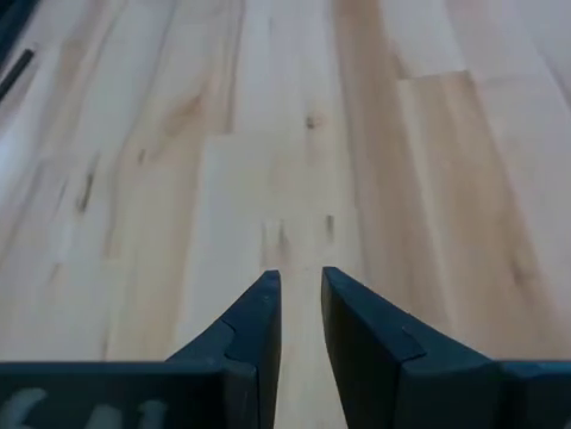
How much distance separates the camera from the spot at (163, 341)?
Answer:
About 19.2 centimeters.
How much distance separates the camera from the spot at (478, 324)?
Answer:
About 17.5 centimeters.
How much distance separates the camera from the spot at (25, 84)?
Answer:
About 33.7 centimeters.
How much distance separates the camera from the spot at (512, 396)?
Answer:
About 3.7 centimeters.
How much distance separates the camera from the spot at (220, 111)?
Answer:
About 27.6 centimeters.
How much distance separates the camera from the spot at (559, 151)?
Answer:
About 21.4 centimeters.
